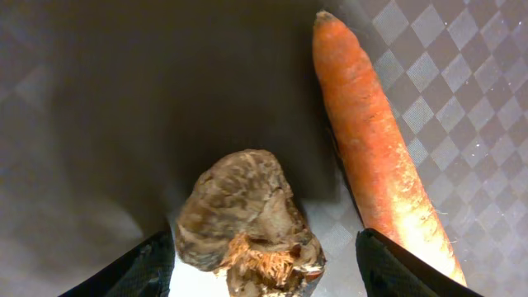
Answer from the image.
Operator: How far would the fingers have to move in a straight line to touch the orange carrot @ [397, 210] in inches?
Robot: The gap between the jaw tips and the orange carrot is about 1.9 in.
